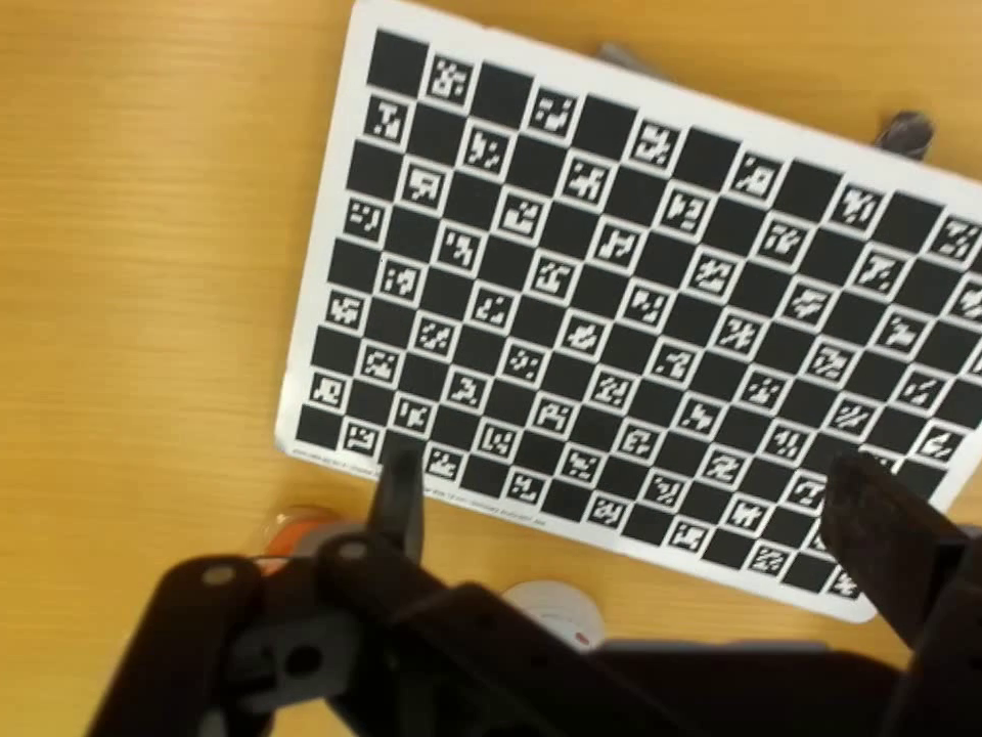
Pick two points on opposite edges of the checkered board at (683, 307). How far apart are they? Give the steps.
Actual span ≈ 20.2 cm
Edges: (610, 549), (744, 109)
Span in the image = √((744 - 610)² + (549 - 109)²) = 460 px
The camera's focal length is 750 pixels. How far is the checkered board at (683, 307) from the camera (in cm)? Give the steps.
Depth = focal length · actual span / span in the image = 750 · 20.2 / 460 = 32.9 cm
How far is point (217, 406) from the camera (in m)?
0.36
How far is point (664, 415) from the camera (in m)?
0.33
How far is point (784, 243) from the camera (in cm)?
29.1
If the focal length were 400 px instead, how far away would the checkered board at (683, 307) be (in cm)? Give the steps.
Depth = focal length · actual span / span in the image = 400 · 20.2 / 460 = 17.6 cm
